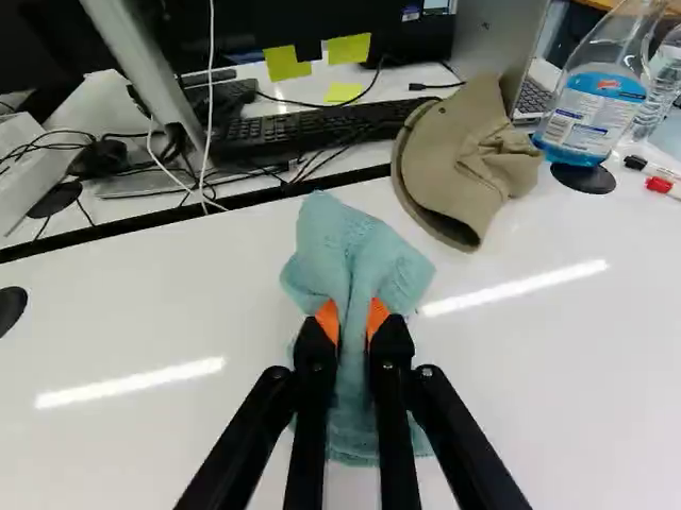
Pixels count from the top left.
**Question:** distance from camera to the green towel at (345, 250)? Round it.
**Answer:** 16 cm

**Question:** Tell me the distance from the viewpoint to point (116, 376). Round it.
**Answer:** 24 cm

**Question:** The keyboard at (309, 128) or point (303, 469), farther from camera?
**Answer:** the keyboard at (309, 128)

**Question:** Could you check which is nearer to the camera, the tan cap at (452, 160) or the white table at (161, 308)?
**Answer:** the white table

**Question:** What's the range from the camera to point (361, 176)? Round it.
**Answer:** 42 cm

**Question:** Which is further off, point (178, 294) or point (391, 265)?
**Answer:** point (178, 294)

**Question:** Please report the distance between the lens and point (267, 268). Round it.
**Answer:** 31 cm

